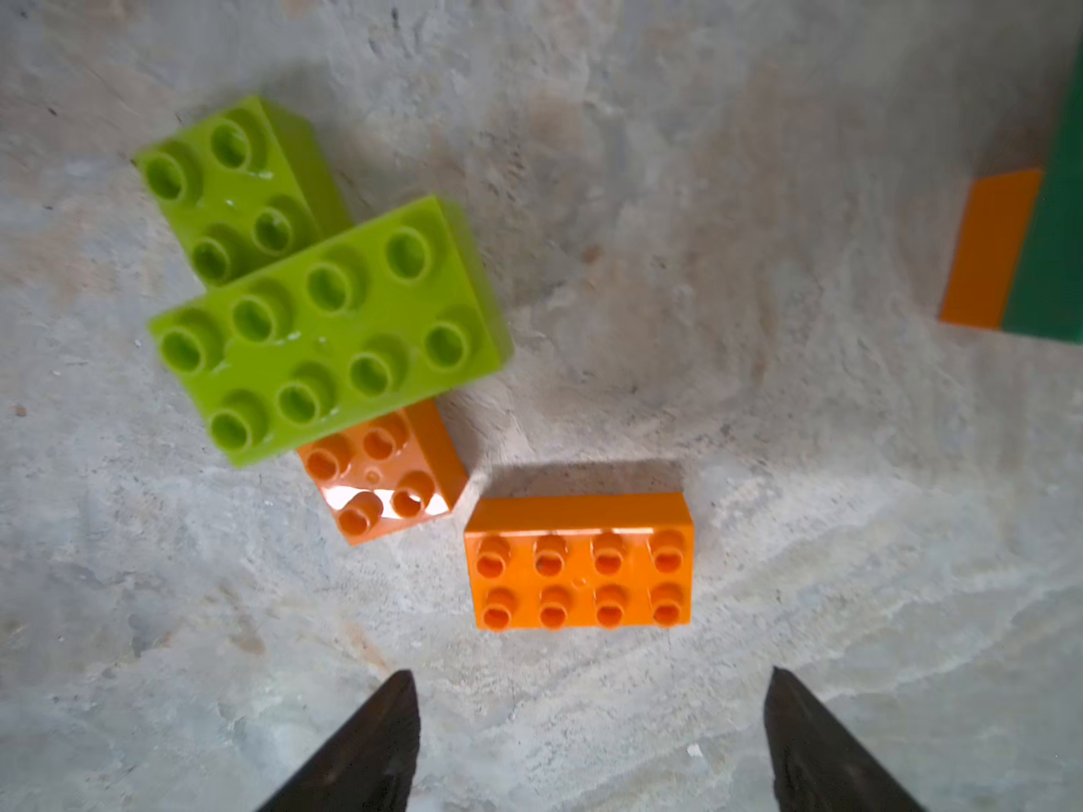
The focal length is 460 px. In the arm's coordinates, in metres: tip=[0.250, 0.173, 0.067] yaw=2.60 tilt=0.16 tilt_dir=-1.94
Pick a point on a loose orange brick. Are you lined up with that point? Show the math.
Loose orange brick: at (579, 563)
Where the gripper would land: (593, 577)
Error right in the picture ≈ -0.003 m
Error up in the picture ≈ 0.004 m
Picture right, in the arm's axes = (cos(yaw), sin(yaw)) = (cos(2.60), sin(2.60)) = (-0.857, 0.516)
Picture up, in the arm's axes = (-sin(yaw), cos(yaw)) = (-0.516, -0.857)
Move = error right × picture right + error up × picture up = -0.003 × (-0.857, 0.516) + 0.004 × (-0.516, -0.857) = (0.001, -0.005) m
New position = tip + move = (0.250, 0.173) + (0.001, -0.005) = (0.251, 0.168) m
Length of the move = √(0.001² + (-0.005)²) = 0.005 m
Lined up (within 0.02 m)? 0.005 < 0.02, so yes
